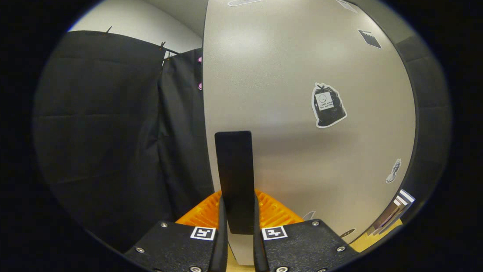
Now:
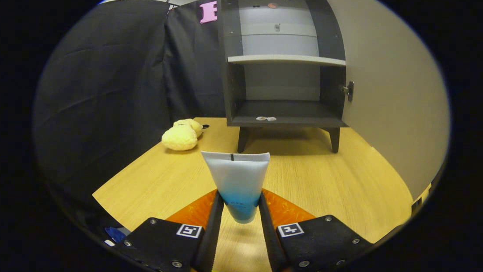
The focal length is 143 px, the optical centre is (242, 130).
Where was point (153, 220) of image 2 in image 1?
on the gripper
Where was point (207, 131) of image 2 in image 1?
hidden
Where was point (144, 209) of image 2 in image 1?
out of view
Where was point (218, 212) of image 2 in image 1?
on the gripper
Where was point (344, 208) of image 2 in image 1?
out of view
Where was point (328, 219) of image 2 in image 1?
on the gripper
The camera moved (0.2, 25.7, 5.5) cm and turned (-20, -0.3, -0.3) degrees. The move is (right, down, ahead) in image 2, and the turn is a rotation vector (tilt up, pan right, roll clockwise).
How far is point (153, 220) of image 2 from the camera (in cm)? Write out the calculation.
In image 1: it moves with the camera, so can't triangulate
Estimated depth ≈ 6.2 cm
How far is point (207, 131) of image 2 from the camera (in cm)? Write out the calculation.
In image 1: hidden, so can't triangulate
Estimated depth ≈ 63.5 cm
